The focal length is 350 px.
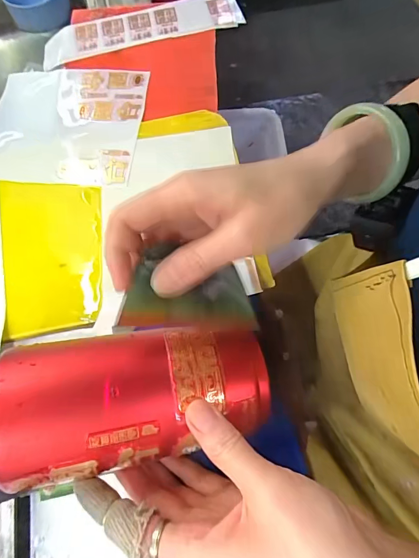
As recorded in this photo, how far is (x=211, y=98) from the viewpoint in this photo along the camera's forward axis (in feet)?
1.46

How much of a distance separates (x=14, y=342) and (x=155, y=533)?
23.6 cm

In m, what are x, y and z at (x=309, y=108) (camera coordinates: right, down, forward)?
(0.361, -0.628, 1.291)

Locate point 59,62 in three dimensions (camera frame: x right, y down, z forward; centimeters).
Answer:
(-21.7, -31.3, 47.8)

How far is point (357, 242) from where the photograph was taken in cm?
31.2

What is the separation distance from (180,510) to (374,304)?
167 millimetres

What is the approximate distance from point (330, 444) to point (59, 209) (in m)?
0.41

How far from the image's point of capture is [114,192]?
392 mm

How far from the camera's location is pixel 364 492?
39.9cm

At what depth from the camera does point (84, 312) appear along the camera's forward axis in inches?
13.82

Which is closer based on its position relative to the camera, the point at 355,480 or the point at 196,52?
the point at 355,480

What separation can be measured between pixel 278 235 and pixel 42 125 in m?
0.38

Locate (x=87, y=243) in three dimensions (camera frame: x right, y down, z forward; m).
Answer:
(-0.136, -0.040, 0.378)

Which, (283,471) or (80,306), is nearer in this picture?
(283,471)

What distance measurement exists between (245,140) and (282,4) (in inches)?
43.37

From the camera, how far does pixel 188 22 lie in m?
0.50

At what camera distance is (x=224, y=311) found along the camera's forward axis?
23.1 centimetres

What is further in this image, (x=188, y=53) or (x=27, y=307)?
(x=188, y=53)

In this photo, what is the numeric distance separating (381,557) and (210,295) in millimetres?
149

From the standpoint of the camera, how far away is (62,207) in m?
0.39

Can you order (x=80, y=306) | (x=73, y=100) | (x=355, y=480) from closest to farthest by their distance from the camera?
(x=80, y=306) → (x=355, y=480) → (x=73, y=100)

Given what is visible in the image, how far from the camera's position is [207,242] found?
0.670 ft

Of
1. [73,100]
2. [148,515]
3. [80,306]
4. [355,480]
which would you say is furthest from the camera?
[73,100]
